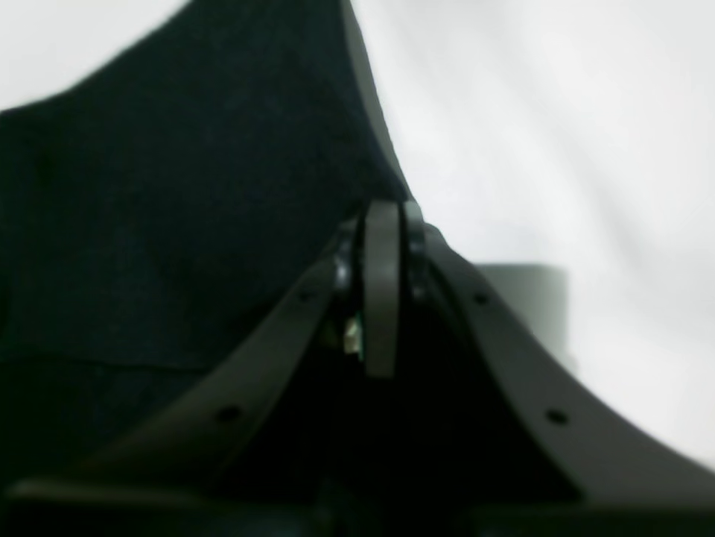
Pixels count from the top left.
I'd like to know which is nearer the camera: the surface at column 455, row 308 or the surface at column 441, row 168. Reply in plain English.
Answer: Looks like the surface at column 455, row 308.
